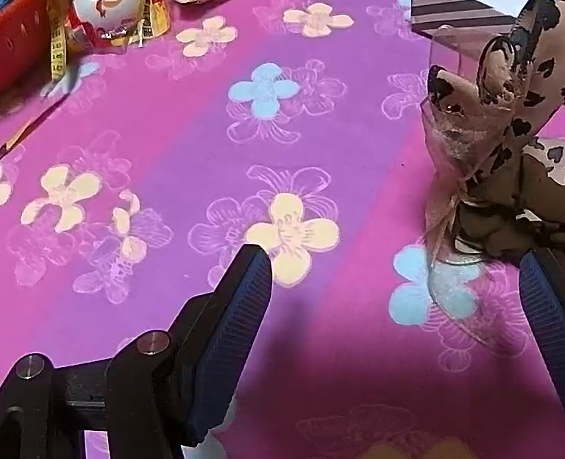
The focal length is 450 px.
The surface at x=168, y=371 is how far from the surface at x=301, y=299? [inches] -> 4.0 in
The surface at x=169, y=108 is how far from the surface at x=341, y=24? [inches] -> 4.7 in
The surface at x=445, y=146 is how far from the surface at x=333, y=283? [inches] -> 3.1 in
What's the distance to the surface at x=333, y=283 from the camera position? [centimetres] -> 17.7 cm
